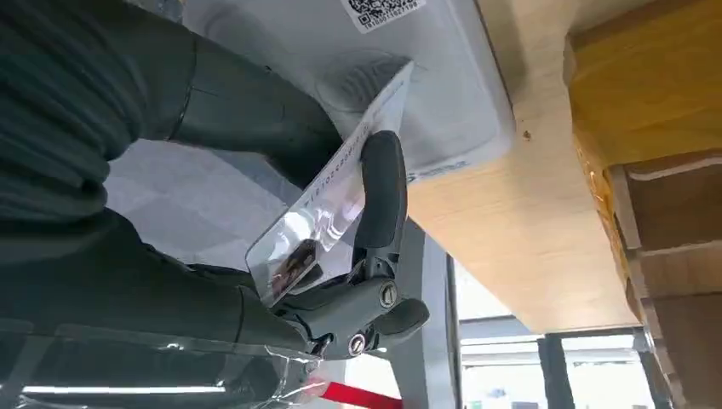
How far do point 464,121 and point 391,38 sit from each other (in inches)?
1.81

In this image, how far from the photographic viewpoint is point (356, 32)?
126mm

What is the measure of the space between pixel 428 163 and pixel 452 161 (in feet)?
0.04

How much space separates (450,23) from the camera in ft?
0.38

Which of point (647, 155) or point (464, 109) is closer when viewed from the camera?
point (647, 155)

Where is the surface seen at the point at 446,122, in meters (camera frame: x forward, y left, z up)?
(0.151, -0.035, 0.035)

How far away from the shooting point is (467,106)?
0.14 metres

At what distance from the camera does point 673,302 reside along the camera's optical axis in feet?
0.61

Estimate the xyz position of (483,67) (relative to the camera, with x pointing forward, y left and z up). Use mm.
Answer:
(130, -43, 49)

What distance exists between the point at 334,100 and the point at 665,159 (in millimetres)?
113

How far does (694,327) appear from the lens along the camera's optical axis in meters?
0.18

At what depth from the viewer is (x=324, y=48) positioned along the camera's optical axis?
13.3cm

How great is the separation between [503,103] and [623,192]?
55 mm

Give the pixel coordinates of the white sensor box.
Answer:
[347,181]

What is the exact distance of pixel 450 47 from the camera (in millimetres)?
124

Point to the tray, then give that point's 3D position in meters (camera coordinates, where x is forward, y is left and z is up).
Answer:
(451, 94), at (0.139, -0.034, 0.043)

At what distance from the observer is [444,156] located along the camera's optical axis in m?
0.17

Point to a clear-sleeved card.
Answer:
[328, 213]
